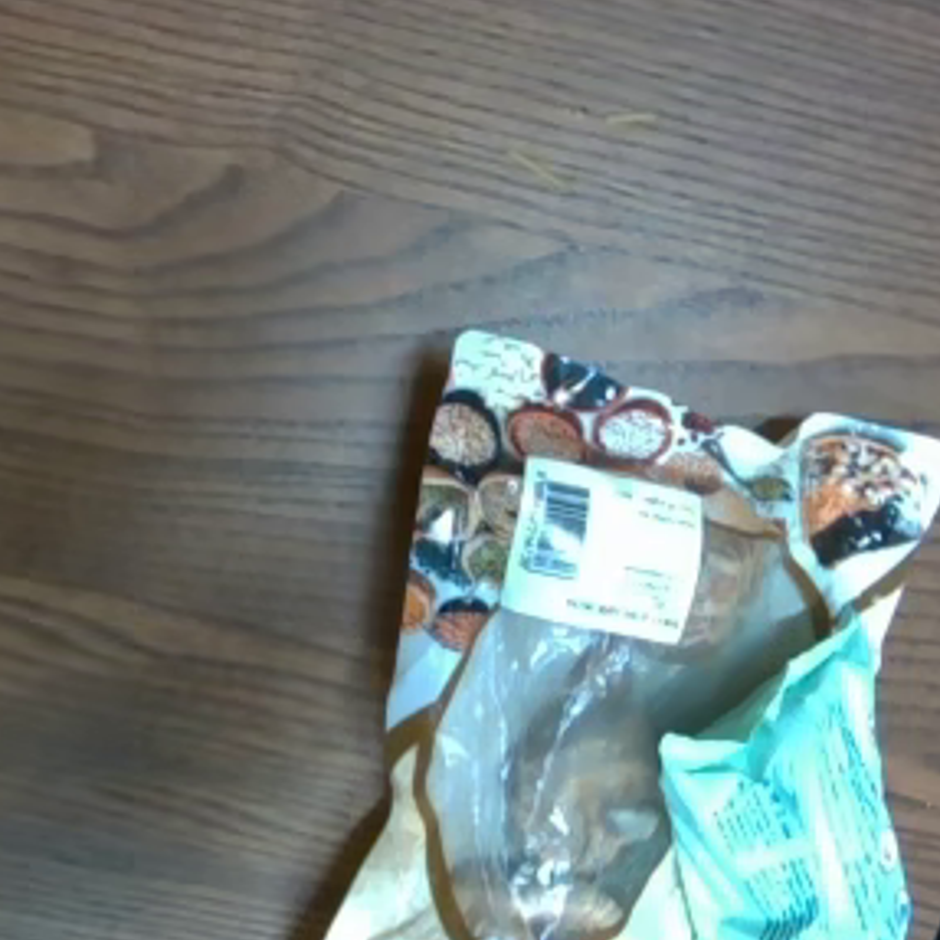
**Question:** open gripper how much for the white barcode label near (601, 571)? (in m) Reply in plain English.
**Answer:** The true width of the white barcode label near (601, 571) is 0.049 meters.

